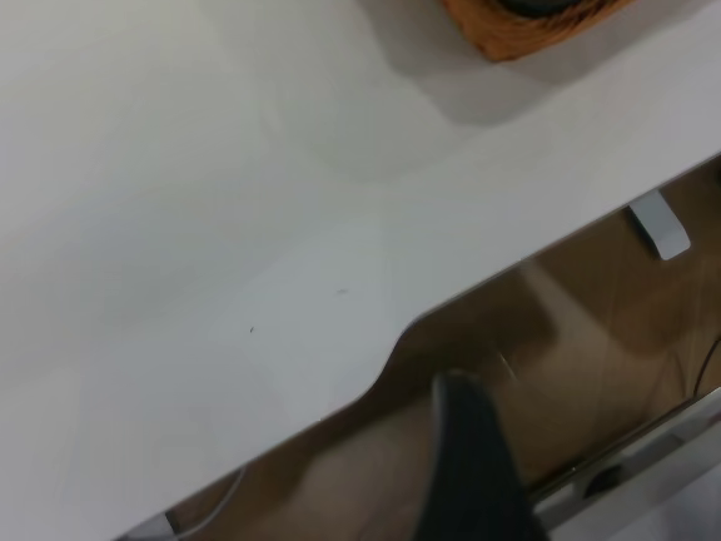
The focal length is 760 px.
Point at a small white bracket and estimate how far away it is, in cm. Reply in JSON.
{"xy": [661, 226], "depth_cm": 133.6}
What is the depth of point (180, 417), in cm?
43.2
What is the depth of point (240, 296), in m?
0.455
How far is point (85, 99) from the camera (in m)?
0.487
